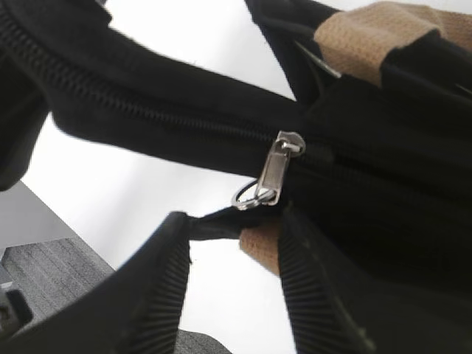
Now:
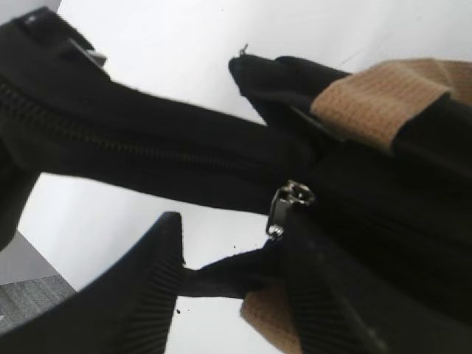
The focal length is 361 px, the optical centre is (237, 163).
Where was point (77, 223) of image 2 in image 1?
[87, 180]
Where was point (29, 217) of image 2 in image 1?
[41, 176]
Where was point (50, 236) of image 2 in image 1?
[62, 192]
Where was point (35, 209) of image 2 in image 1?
[47, 168]
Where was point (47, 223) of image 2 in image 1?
[59, 181]
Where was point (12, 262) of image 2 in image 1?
[24, 222]
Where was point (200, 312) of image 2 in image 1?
[206, 257]
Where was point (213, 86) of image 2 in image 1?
[218, 44]
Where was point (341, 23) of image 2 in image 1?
out of view
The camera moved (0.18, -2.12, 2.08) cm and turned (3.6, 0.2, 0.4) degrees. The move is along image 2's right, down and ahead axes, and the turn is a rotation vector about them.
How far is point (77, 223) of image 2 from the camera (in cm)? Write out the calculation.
Match in image 1: (87, 180)
Lens distortion: small
Without the rotation = (87, 180) rotated by (-3.6, -0.2, -0.4) degrees = (85, 204)
Shift in y = 204 − 223 = -19 px
Pixels from centre = 204 − 163 = 41 px
Depth = (focal length × move down − pixels from centre × move ahead) ÷ shift = (361 × (-2.12) − 41 × 2.08) ÷ (-19) = (-765.32 − 85.28) ÷ (-19) = -850.6 ÷ (-19) = 44.8 cm
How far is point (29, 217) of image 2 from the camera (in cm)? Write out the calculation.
Match in image 1: (41, 176)
Lens distortion: small
Without the rotation = (41, 176) rotated by (-3.6, -0.2, -0.4) degrees = (39, 200)
Shift in y = 200 − 217 = -17 px
Pixels from centre = 200 − 163 = 37 px
Depth = (focal length × move down − pixels from centre × move ahead) ÷ shift = (361 × (-2.12) − 37 × 2.08) ÷ (-17) = (-765.32 − 76.96) ÷ (-17) = -842.28 ÷ (-17) = 49.5 cm
